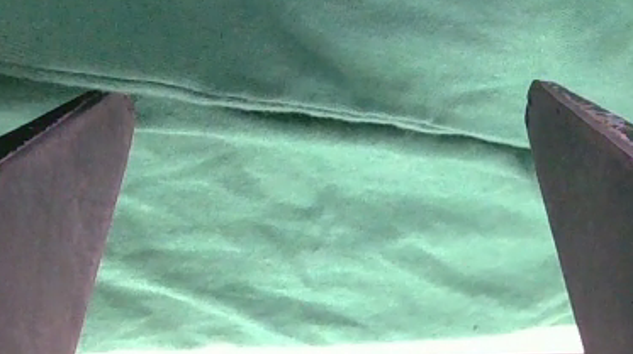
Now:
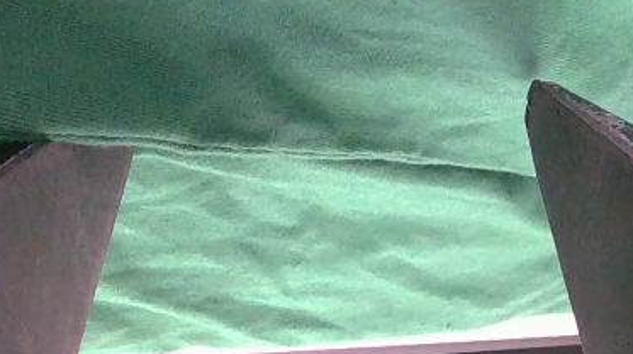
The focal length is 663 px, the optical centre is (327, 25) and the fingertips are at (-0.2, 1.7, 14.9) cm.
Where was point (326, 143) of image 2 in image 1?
[339, 99]
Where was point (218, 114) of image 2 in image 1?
[230, 64]
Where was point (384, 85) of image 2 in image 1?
[393, 44]
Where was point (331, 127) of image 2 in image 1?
[343, 84]
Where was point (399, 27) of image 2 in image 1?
out of view
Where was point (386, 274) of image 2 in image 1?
[407, 265]
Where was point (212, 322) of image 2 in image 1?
[232, 312]
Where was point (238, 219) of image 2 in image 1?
[255, 198]
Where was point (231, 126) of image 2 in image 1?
[244, 76]
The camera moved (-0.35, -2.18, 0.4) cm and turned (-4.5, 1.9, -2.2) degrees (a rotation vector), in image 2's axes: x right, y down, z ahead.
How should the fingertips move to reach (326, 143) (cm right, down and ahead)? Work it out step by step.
Match in image 1: (339, 99)
Lens distortion: small
With the camera's turn undone = (339, 99) rotated by (4.5, -1.9, 2.2) degrees = (315, 47)
Parallax in y = 47 − 143 = -96 px
Pixels from centre = 47 − 25 = 22 px
Depth = (focal length × move down − pixels from centre × move ahead) / parallax = (663 × (-2.18) − 22 × 0.4) / (-96) = (-1445.34 − 8.8) / (-96) = -1454.14 / (-96) = 15.1 cm
Right of the camera = (x − centre x) × depth / focal length = (326 − 327) × 15.1 / 663 = 0.0 cm
Down from the camera = (y − centre y) × depth / focal length = (143 − 25) × 15.1 / 663 = 2.7 cm
From the fingertips = (right, down, depth) − fingertips = (0.0, 2.7, 15.1) − (-0.2, 1.7, 14.9) = (0.2, 1.0, 0.2) cm
If I closed now, would that point be between the fingertips? yes
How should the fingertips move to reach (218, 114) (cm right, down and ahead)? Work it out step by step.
Match in image 1: (230, 64)
Lens distortion: small
With the camera's turn undone = (230, 64) rotated by (4.5, -1.9, 2.2) degrees = (207, 8)
Parallax in y = 8 − 114 = -106 px
Pixels from centre = 8 − 25 = -17 px
Depth = (focal length × move down − pixels from centre × move ahead) / parallax = (663 × (-2.18) − (-17) × 0.4) / (-106) = (-1445.34 − (-6.8)) / (-106) = -1438.54 / (-106) = 13.6 cm
Right of the camera = (x − centre x) × depth / focal length = (218 − 327) × 13.6 / 663 = -2.2 cm
Down from the camera = (y − centre y) × depth / focal length = (114 − 25) × 13.6 / 663 = 1.8 cm
From the fingertips = (right, down, depth) − fingertips = (-2.2, 1.8, 13.6) − (-0.2, 1.7, 14.9) = (-2.0, 0.1, -1.3) cm
If I closed now, would that point be between the fingertips? maybe
